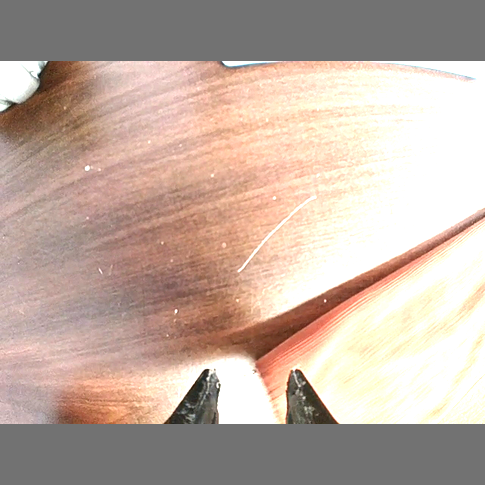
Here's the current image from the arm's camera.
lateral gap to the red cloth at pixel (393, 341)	Right: 3.5 inches.
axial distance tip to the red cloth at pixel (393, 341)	1.4 inches.
